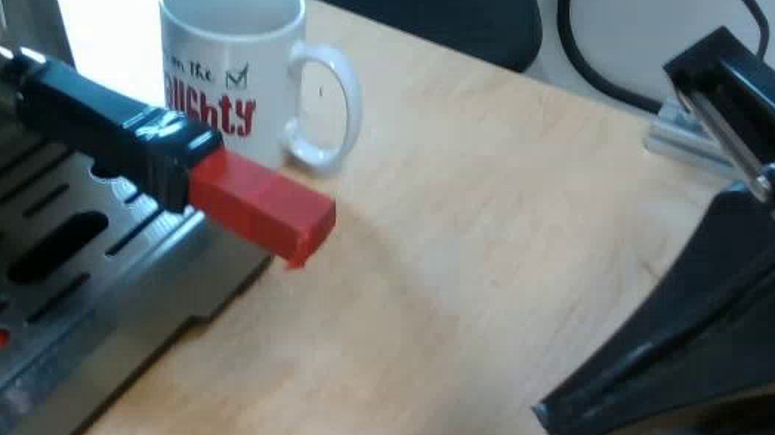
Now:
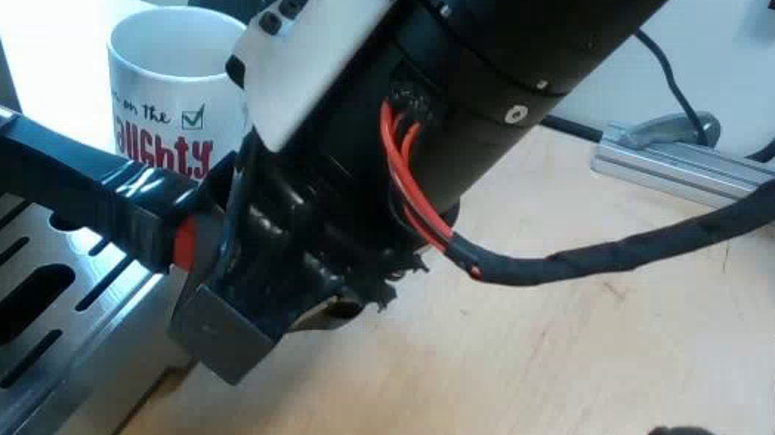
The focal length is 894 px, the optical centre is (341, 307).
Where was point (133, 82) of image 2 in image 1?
[182, 39]
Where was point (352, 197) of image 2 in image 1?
moved
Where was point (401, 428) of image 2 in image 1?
[415, 391]
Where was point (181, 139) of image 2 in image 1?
[225, 98]
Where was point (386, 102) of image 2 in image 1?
moved
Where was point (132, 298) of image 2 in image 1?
[159, 247]
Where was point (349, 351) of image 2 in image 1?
[373, 313]
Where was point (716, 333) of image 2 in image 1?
hidden
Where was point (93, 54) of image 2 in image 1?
[150, 11]
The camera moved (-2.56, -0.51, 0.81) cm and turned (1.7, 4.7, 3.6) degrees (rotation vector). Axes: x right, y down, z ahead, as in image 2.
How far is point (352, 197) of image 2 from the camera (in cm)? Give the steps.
In image 1: it moved, so can't triangulate
Depth by eye ≈ 24.3 cm
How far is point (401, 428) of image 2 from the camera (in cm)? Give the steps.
In image 1: (415, 391)
Lens distortion: small
Corrected for the turn = (415, 391) rotated by (-1.7, -4.7, -3.6) degrees = (348, 415)
Parallax in x = 348 − 401 = -53 px
Pixels from centre = 348 − 341 = 7 px
Depth = (focal length × move right − pixels from centre × move ahead) / parallax = (894 × (-2.56) − 7 × 0.81) / (-53) = (-2288.64 − 5.67) / (-53) = -2294.31 / (-53) = 43.3 cm
